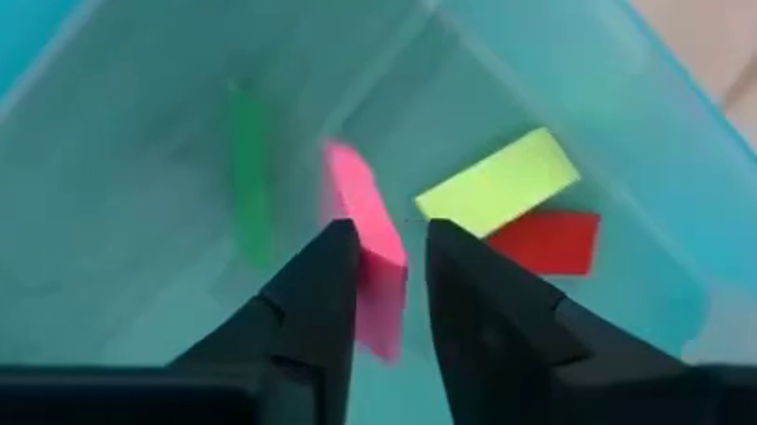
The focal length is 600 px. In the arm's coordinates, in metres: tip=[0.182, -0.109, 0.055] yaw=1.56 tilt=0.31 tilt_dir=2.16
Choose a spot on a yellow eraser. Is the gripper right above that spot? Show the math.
Yellow eraser: pixel (499, 178)
Where the gripper would land: (316, 168)
Offset right in the picture ≈ 0.054 m
Offset up in the picture ≈ -0.004 m
Picture right, in the arm's axes = (cos(yaw), sin(yaw)) = (cos(1.56), sin(1.56)) = (0.011, 1.000)
Picture up, in the arm's axes = (-sin(yaw), cos(yaw)) = (-1.000, 0.011)
Move = offset right * picture right + offset up * picture up = 0.054 * (0.011, 1.000) + (-0.004) * (-1.000, 0.011) = (0.005, 0.054) m
Goal = tip + move = (0.182, -0.109) + (0.005, 0.054) = (0.187, -0.055) m
Distance to move = sqrt(0.005^2 + 0.054^2) = 0.054 m
Lined up (within 0.02 m)? 0.054 >= 0.02, so no
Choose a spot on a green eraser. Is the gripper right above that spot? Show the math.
Green eraser: pixel (250, 172)
Where the gripper would land: (316, 168)
Offset right in the picture ≈ -0.020 m
Offset up in the picture ≈ 0.000 m
Picture right, in the arm's axes = (cos(yaw), sin(yaw)) = (cos(1.56), sin(1.56)) = (0.011, 1.000)
Picture up, in the arm's axes = (-sin(yaw), cos(yaw)) = (-1.000, 0.011)
Move = offset right * picture right + offset up * picture up = -0.020 * (0.011, 1.000) + 0.000 * (-1.000, 0.011) = (0.000, -0.020) m
Goal = tip + move = (0.182, -0.109) + (0.000, -0.020) = (0.182, -0.129) m
Distance to move = sqrt(0.000^2 + (-0.020)^2) = 0.02000 m
Lined up (within 0.02 m)? 0.02000 >= 0.02, so no
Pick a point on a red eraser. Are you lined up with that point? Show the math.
Red eraser: pixel (545, 242)
Where the gripper would land: (316, 168)
Offset right in the picture ≈ 0.076 m
Offset up in the picture ≈ -0.029 m
Picture right, in the arm's axes = (cos(yaw), sin(yaw)) = (cos(1.56), sin(1.56)) = (0.011, 1.000)
Picture up, in the arm's axes = (-sin(yaw), cos(yaw)) = (-1.000, 0.011)
Move = offset right * picture right + offset up * picture up = 0.076 * (0.011, 1.000) + (-0.029) * (-1.000, 0.011) = (0.030, 0.076) m
Goal = tip + move = (0.182, -0.109) + (0.030, 0.076) = (0.212, -0.033) m
Distance to move = sqrt(0.030^2 + 0.076^2) = 0.082 m
Lined up (within 0.02 m)? 0.082 >= 0.02, so no
